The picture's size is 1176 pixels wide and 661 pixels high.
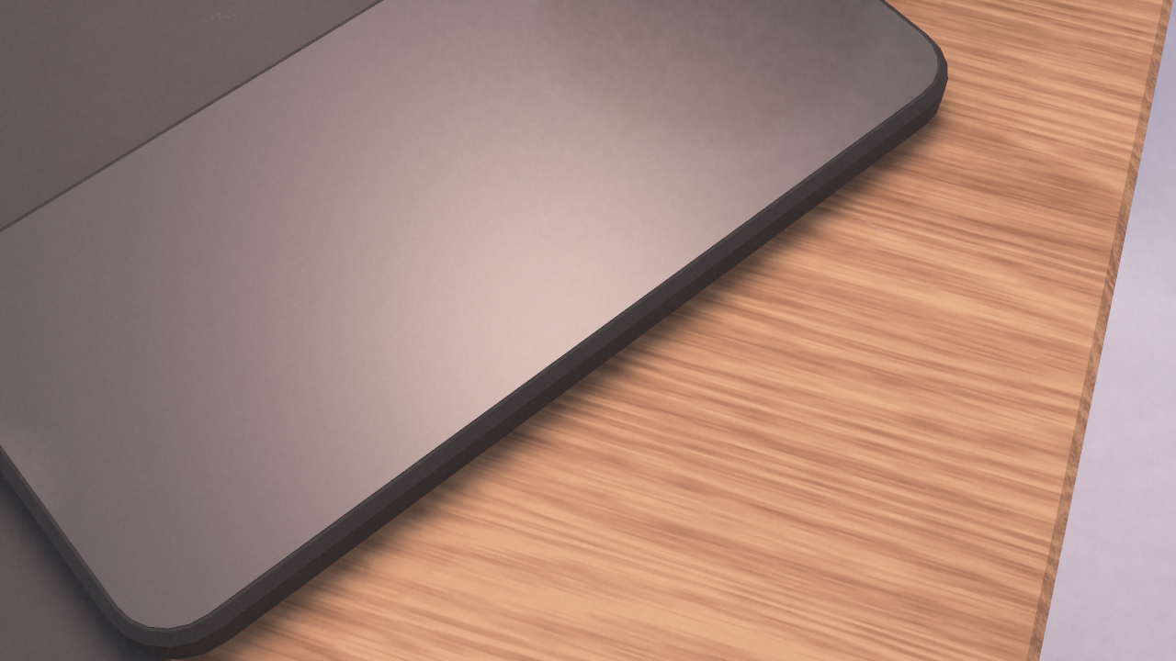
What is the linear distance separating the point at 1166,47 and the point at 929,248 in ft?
3.010

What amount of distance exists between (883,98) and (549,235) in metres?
0.059

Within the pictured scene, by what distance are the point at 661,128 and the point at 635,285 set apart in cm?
3.0

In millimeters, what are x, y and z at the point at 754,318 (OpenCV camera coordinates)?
(26, -2, 241)

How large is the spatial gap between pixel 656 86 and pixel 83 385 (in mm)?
100

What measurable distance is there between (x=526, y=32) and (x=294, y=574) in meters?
0.099

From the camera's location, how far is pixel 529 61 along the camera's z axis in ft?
0.839

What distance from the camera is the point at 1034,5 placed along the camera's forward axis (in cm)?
27.3

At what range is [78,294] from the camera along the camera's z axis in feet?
0.767

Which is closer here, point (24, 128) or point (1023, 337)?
point (1023, 337)

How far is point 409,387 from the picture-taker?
225 mm

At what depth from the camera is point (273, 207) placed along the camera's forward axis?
0.241 m

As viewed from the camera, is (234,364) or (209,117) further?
(209,117)

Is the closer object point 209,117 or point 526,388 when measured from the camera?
point 526,388

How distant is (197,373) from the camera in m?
0.227

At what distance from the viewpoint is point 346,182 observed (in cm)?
24.4

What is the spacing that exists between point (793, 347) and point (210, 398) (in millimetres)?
87

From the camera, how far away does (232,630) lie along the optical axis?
0.695 ft

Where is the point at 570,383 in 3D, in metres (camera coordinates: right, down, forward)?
(-0.003, 0.008, 0.231)

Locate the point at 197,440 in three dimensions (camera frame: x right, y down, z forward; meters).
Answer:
(-0.055, 0.015, 0.221)

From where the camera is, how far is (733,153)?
0.246 meters
